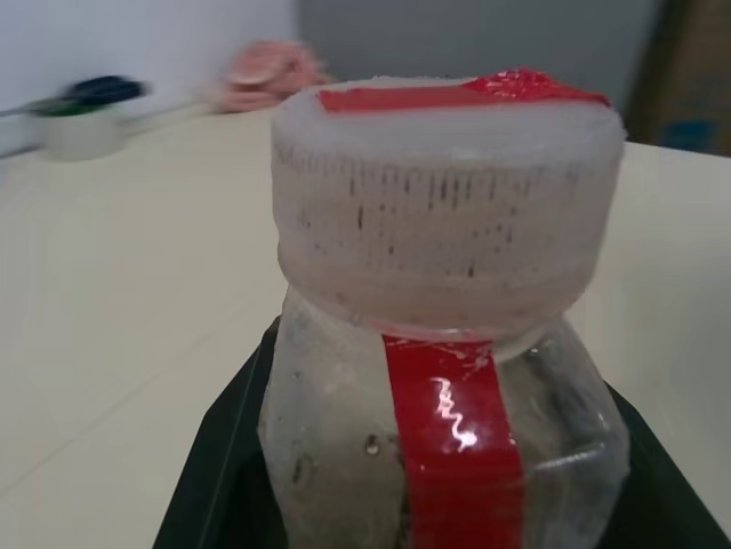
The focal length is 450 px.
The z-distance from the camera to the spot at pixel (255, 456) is six centimetres.
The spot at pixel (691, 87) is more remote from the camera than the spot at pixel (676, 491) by seventy-four centimetres.
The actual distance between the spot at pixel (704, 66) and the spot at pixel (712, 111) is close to eight centimetres.
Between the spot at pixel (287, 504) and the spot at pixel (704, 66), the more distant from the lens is the spot at pixel (704, 66).
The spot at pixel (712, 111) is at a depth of eighty-one centimetres.
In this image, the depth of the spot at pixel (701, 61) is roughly seventy-nine centimetres.
